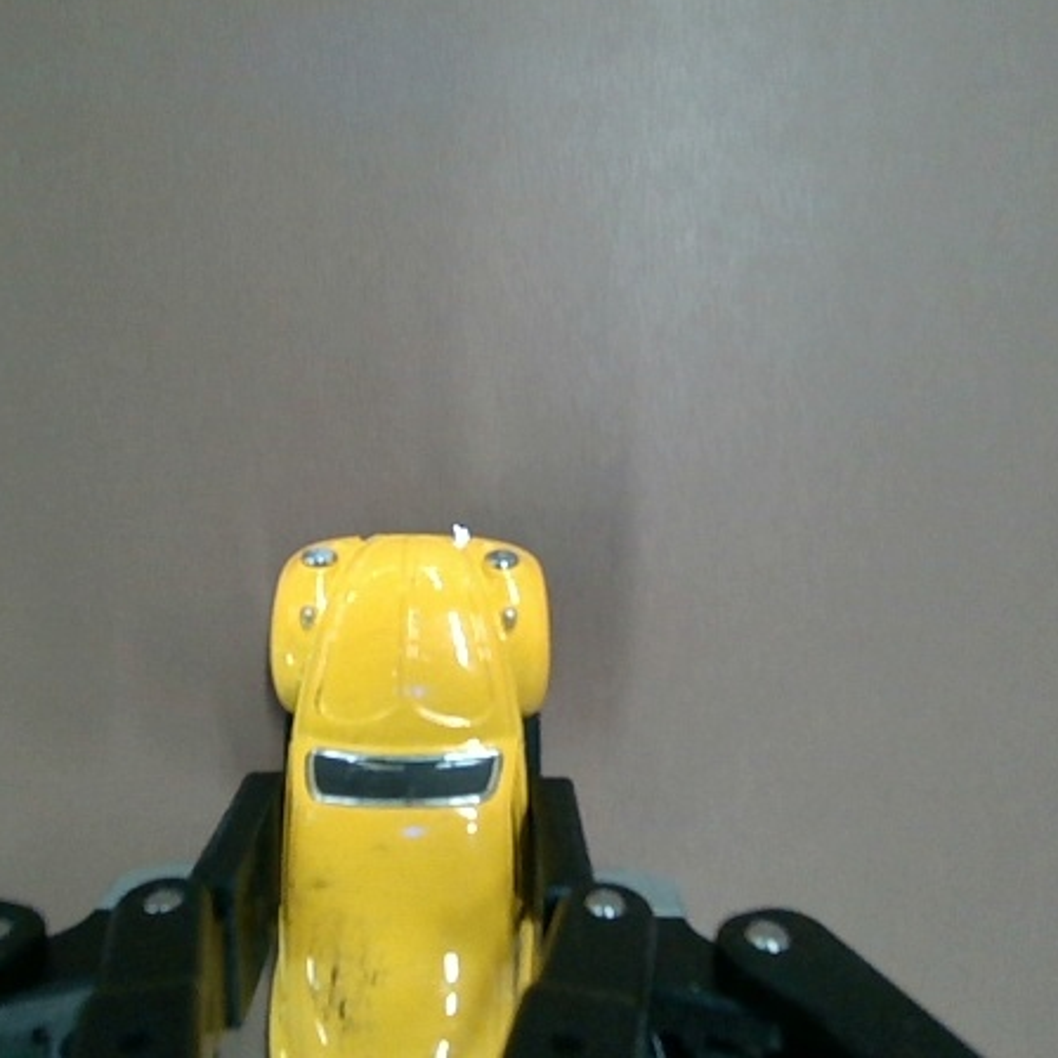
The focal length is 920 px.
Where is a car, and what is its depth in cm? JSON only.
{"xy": [405, 775], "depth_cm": 13.5}
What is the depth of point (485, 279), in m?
0.174
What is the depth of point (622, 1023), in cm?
8.8
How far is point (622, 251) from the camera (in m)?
0.175
